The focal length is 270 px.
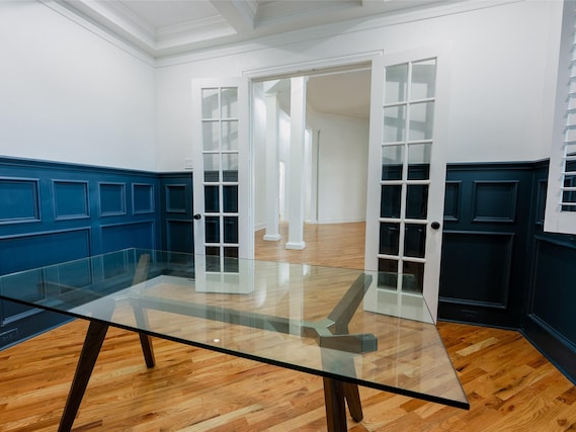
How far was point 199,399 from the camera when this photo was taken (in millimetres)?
1363

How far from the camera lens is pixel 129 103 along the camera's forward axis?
106 inches

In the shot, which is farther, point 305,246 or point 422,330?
point 305,246

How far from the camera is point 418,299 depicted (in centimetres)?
119

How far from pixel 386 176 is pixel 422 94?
660 mm

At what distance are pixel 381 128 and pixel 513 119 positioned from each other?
913 mm

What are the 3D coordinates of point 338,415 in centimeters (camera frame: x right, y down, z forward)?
(14, 56, 78)

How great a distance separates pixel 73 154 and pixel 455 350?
127 inches

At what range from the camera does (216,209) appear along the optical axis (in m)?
2.75

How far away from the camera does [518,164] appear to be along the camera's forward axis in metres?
2.06

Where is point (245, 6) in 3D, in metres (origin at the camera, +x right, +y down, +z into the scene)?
(-0.35, -1.71, 2.21)

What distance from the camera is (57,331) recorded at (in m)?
2.02

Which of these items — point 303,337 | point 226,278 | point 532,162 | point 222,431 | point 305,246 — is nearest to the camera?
point 303,337

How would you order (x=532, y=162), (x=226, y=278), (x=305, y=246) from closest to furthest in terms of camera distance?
(x=226, y=278), (x=532, y=162), (x=305, y=246)

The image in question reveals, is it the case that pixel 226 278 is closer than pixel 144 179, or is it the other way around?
pixel 226 278

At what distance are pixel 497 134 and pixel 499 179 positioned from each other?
34 centimetres

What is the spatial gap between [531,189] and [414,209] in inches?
31.1

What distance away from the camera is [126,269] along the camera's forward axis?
5.21 feet

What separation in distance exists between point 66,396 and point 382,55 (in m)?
3.06

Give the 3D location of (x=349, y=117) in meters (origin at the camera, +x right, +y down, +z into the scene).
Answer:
(1.73, -2.79, 7.84)

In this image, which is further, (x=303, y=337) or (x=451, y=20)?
(x=451, y=20)

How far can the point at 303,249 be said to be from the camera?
14.9ft

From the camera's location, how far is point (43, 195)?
6.40 ft
